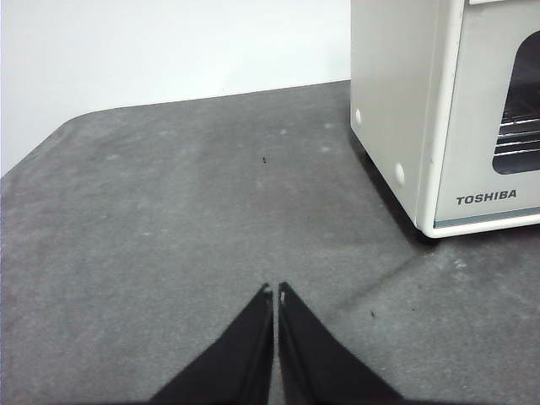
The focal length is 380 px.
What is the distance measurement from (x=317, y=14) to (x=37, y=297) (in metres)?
0.576

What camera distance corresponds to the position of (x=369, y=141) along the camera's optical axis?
0.373m

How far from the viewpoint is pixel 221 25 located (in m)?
0.648

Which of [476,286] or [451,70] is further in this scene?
[476,286]

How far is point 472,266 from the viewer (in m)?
0.283

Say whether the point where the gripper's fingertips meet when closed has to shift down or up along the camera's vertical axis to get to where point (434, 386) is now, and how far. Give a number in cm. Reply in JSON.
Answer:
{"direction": "down", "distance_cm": 7.4}

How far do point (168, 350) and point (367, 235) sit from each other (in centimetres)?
18.0

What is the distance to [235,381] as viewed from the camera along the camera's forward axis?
70mm

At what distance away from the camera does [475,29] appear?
198 mm

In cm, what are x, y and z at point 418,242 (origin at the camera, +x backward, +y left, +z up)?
(-31.1, -11.5, -3.2)

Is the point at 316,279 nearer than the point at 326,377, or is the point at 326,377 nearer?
the point at 326,377

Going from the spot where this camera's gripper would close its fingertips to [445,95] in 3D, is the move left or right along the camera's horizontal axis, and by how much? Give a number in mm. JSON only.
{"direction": "right", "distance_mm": 96}

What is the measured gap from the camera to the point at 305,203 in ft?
1.245

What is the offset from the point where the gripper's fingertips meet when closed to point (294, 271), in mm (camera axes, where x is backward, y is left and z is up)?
(-168, -14, -27)

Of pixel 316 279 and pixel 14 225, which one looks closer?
pixel 316 279

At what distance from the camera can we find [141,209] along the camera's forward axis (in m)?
0.406

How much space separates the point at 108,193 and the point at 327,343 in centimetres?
41.7

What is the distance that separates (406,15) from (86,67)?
60.7 cm

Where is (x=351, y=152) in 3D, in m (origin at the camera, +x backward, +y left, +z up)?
(-0.460, -0.090, 0.061)

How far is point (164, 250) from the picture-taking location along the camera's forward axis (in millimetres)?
342

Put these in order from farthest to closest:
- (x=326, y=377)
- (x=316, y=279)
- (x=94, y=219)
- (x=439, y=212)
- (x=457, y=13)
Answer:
(x=94, y=219) > (x=316, y=279) > (x=439, y=212) > (x=457, y=13) > (x=326, y=377)

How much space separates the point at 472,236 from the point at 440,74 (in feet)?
0.500

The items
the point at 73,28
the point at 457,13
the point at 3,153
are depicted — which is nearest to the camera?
the point at 457,13

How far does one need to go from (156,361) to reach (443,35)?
0.255m

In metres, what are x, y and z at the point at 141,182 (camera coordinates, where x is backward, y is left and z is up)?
(-0.457, 0.161, 0.024)

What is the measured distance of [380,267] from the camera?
29.2cm

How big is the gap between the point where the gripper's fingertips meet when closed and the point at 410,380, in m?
0.135
